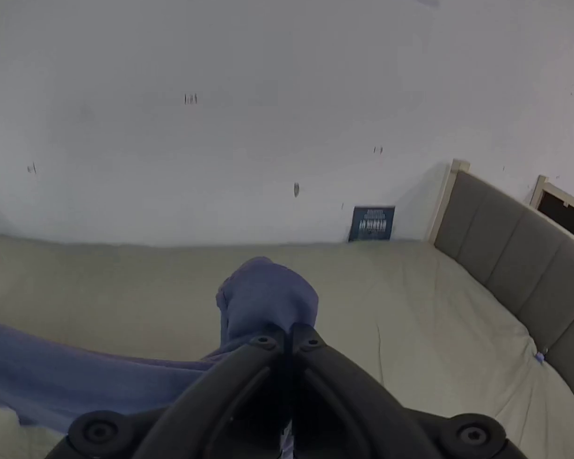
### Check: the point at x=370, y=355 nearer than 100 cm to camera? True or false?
true

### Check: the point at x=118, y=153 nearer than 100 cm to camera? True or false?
true

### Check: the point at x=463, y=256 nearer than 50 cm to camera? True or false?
false

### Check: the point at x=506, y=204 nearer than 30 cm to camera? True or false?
false

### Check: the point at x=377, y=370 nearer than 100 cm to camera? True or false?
true

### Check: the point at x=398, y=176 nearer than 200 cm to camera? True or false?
true

